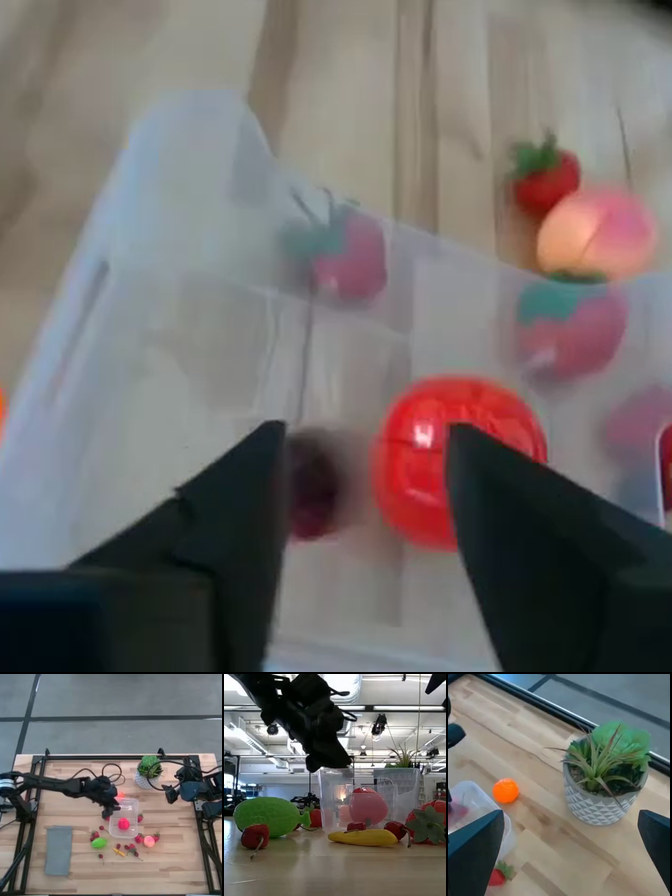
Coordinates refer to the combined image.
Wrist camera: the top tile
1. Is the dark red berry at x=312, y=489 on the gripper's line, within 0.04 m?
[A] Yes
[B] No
B
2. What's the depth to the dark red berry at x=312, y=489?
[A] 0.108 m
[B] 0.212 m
B
